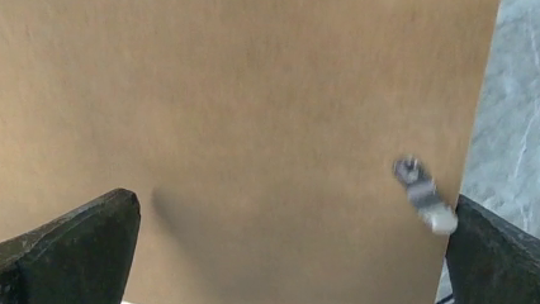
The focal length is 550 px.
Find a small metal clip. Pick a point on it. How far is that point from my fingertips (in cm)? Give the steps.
Where the fingertips would meet: pixel (286, 203), depth ≈ 14.9 cm
Small metal clip: pixel (435, 212), depth ≈ 13.4 cm
Forward = object depth − fingertip depth = 13.4 − 14.9 = -1.5 cm
Right of the fingertips ≈ 3.7 cm
Down from the fingertips ≈ 0.0 cm
Total distance = √(forward² + right² + down²) = √((-1.5)² + 3.7² + 0.0²) = 4.0 cm
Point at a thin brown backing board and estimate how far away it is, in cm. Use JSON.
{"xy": [170, 14], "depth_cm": 13.5}
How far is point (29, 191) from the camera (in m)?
0.18
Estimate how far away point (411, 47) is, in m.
0.12
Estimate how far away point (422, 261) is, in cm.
14.9
